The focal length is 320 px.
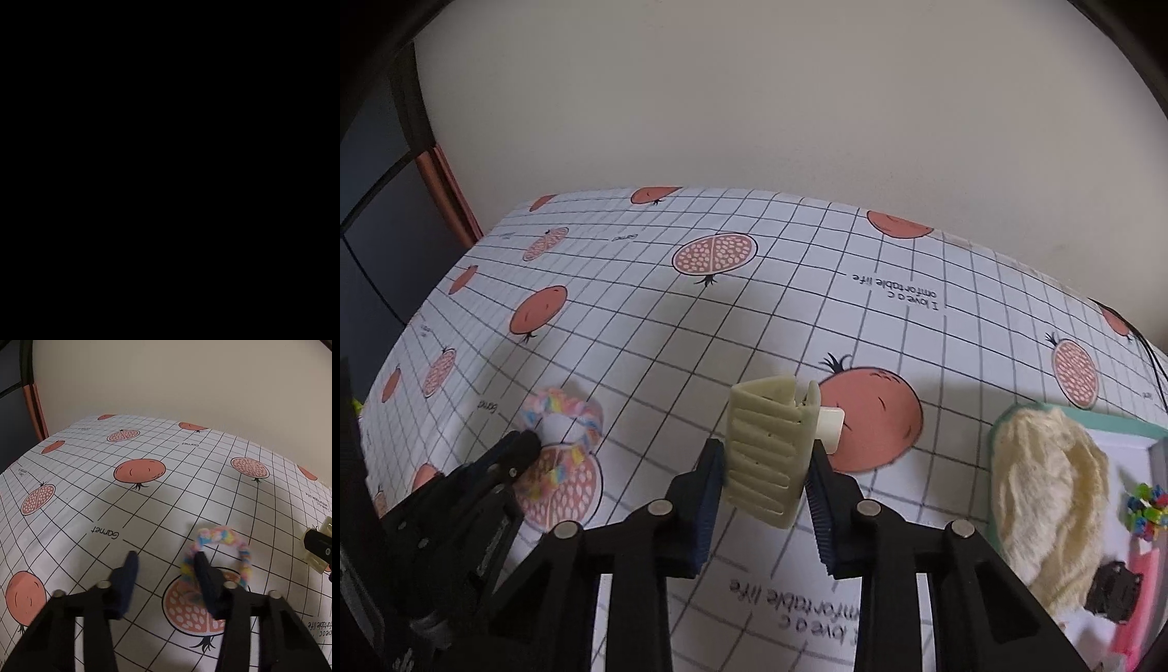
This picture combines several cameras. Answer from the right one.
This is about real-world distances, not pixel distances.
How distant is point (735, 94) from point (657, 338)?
0.296 meters

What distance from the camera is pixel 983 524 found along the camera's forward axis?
0.121m

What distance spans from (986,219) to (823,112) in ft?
0.667

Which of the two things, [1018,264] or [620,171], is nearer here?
[1018,264]

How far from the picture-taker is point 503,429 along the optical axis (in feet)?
0.583

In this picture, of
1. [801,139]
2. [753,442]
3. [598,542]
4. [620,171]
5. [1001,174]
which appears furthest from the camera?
[620,171]

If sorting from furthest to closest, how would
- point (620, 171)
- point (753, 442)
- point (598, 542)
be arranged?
point (620, 171), point (753, 442), point (598, 542)

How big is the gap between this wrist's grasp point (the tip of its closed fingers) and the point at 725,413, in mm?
50

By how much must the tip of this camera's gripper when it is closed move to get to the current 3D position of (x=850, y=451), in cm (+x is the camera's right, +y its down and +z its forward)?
(4.6, 0.8, 2.6)

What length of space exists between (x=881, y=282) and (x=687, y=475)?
0.654 ft

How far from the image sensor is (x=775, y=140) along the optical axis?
0.290 m

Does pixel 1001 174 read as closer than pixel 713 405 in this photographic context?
No

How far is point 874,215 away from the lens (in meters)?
0.274

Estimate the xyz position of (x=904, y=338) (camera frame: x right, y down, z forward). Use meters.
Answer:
(0.095, -0.017, 0.192)

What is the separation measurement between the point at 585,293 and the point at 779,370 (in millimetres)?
189

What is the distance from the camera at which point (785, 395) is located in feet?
0.345

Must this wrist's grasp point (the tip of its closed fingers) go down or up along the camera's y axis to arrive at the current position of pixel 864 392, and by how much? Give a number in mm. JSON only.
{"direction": "up", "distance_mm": 21}

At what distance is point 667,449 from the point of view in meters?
0.164

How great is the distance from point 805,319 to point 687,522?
0.524 feet

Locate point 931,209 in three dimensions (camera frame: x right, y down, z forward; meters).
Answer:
(0.182, -0.165, 0.272)

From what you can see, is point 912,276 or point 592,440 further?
point 912,276

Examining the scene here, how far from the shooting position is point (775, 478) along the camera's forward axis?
0.102 meters

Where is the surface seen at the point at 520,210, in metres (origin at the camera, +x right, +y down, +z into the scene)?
(-0.478, -0.308, 0.444)

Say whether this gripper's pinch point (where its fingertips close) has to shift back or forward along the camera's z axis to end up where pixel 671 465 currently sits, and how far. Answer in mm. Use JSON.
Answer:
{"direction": "forward", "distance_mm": 30}

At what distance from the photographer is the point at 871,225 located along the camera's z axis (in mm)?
265

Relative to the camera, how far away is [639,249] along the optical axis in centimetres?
27.5

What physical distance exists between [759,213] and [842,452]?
240mm
